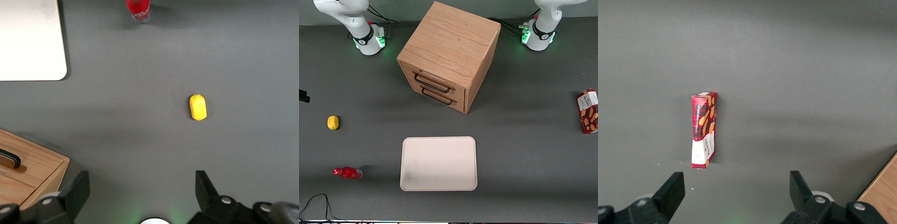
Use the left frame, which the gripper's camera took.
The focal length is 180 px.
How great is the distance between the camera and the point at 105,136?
60.2 centimetres

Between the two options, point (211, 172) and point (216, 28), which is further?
point (211, 172)

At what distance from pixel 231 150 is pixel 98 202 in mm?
524

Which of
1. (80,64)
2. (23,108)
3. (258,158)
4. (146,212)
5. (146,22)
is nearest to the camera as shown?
(146,22)

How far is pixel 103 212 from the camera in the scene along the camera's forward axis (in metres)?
0.692

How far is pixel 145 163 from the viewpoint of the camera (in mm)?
630

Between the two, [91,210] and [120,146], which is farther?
[91,210]

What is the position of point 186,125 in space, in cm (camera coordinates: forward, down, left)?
(58.8, 4.4, -11.3)

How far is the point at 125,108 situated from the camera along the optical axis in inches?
22.64

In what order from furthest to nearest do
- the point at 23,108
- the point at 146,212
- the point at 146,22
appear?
the point at 146,212 > the point at 23,108 > the point at 146,22

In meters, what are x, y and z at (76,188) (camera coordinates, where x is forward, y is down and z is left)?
(0.117, 0.050, 0.049)

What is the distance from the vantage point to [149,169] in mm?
637

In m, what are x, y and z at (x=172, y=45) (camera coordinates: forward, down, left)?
(0.520, -0.195, -0.059)

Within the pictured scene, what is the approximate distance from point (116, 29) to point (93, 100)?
0.740ft

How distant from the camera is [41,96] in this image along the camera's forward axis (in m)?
0.568

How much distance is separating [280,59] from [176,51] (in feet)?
1.007

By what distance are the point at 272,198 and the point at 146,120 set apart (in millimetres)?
560

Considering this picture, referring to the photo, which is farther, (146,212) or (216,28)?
(146,212)

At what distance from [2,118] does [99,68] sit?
0.372 metres

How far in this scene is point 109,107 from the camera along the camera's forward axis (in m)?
0.575

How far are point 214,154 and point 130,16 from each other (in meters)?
0.513

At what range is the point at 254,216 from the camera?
0.089 meters

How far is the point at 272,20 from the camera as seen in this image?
49.8cm
